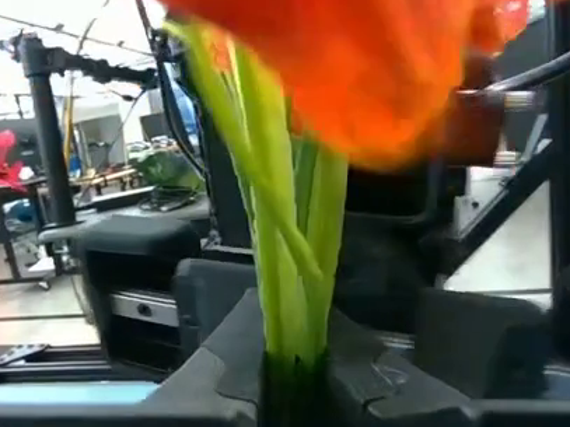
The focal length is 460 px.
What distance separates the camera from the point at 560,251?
1.571 ft

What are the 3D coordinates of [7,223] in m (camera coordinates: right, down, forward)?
(-2.498, 0.086, 3.841)

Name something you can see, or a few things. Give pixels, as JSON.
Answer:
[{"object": "blossoms", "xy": [376, 44]}]

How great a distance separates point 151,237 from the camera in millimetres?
148

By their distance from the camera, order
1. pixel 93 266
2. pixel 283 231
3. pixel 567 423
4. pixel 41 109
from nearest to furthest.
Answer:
pixel 567 423 → pixel 283 231 → pixel 93 266 → pixel 41 109

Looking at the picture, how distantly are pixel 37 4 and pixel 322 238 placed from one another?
387.5cm

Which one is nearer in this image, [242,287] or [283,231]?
[283,231]

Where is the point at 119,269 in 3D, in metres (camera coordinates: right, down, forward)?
(-0.057, 0.019, 0.152)

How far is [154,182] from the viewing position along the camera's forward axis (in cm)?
103.2

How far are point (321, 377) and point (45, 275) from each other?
4.133 metres

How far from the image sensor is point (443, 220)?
0.483ft

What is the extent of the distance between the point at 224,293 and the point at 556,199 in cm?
44.9

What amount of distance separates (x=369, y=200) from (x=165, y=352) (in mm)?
89

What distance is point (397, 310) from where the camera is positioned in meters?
0.140

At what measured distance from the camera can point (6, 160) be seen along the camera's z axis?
0.265m

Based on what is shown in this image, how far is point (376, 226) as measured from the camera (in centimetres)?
14.5

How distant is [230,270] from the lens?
0.126 m

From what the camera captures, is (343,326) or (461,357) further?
(461,357)
